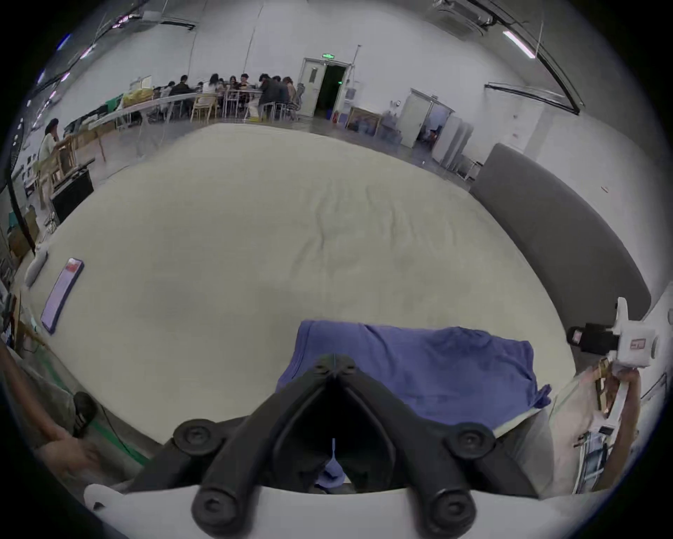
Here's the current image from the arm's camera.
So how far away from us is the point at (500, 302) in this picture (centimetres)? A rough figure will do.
42
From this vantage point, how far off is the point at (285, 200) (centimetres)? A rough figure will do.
44
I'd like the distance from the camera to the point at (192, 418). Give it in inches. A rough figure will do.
5
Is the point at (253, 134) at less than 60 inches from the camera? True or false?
True.
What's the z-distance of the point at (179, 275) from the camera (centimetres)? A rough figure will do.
25
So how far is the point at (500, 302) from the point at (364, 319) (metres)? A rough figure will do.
0.42
